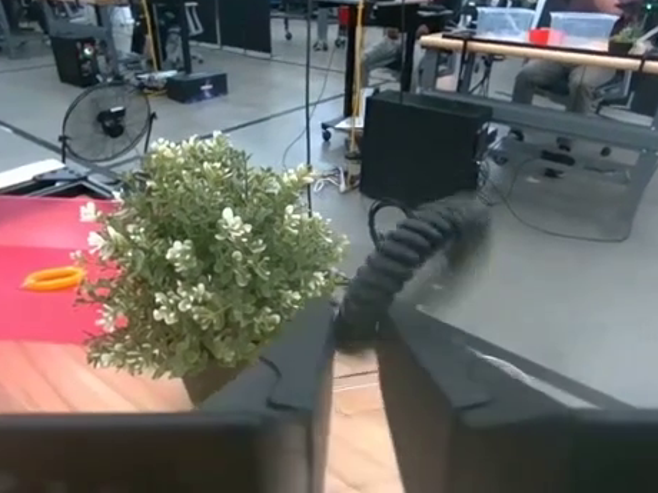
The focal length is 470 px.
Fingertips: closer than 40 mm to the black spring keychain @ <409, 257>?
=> Yes
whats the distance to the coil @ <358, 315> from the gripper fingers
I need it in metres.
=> About 0.011 m
